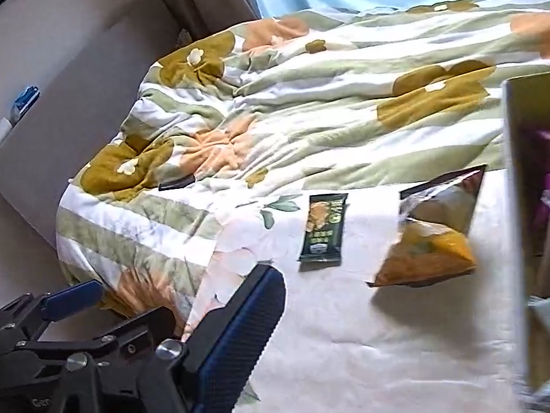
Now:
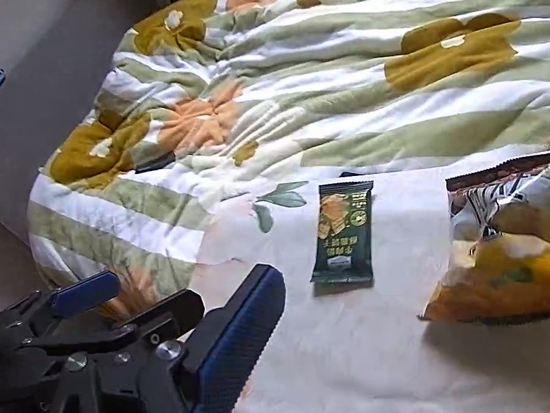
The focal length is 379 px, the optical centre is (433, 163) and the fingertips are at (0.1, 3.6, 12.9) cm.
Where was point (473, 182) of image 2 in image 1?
[415, 192]
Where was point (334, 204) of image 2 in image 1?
[318, 208]
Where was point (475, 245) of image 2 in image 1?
[402, 230]
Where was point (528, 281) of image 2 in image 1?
[432, 253]
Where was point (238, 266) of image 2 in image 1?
[246, 255]
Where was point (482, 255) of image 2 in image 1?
[404, 235]
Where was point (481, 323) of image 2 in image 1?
[407, 286]
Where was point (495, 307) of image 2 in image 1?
[413, 272]
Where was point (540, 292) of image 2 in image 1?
[440, 261]
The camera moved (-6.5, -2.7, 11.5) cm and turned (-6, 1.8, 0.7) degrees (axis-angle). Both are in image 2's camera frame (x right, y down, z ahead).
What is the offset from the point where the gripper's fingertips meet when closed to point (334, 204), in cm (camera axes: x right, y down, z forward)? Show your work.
In image 1: (318, 208)
Lens distortion: small
With the camera's turn undone = (318, 208) rotated by (6, -1.8, -0.7) degrees = (306, 170)
Parallax in y = 170 − 204 = -34 px
Pixels from centre = 170 − 163 = 7 px
Depth = (focal length × move down − pixels from centre × move ahead) / parallax = (379 × (-2.7) − 7 × 11.5) / (-34) = (-1023.3 − 80.5) / (-34) = -1103.8 / (-34) = 32.5 cm
Right of the camera ≈ -8.7 cm
Down from the camera ≈ 3.6 cm
From the fingertips = (right, down, depth) − fingertips = (-8.7, 3.6, 32.5) − (0.1, 3.6, 12.9) = (-8.8, 0.0, 19.6) cm
Between the fingers? no
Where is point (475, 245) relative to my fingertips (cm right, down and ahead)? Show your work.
In image 1: (402, 230)
Lens distortion: small
With the camera's turn undone = (402, 230) rotated by (6, -1.8, -0.7) degrees = (391, 190)
Parallax in x = 391 − 475 = -84 px
Pixels from centre = 391 − 433 = -42 px
Depth = (focal length × move right − pixels from centre × move ahead) / parallax = (379 × (-6.5) − (-42) × 11.5) / (-84) = (-2463.5 − (-483)) / (-84) = -1980.5 / (-84) = 23.6 cm
Right of the camera = (x − centre x) × depth / focal length = (475 − 433) × 23.6 / 379 = 2.6 cm
Down from the camera = (y − centre y) × depth / focal length = (245 − 163) × 23.6 / 379 = 5.1 cm
From the fingertips = (right, down, depth) − fingertips = (2.6, 5.1, 23.6) − (0.1, 3.6, 12.9) = (2.5, 1.5, 10.7) cm
Between the fingers? no
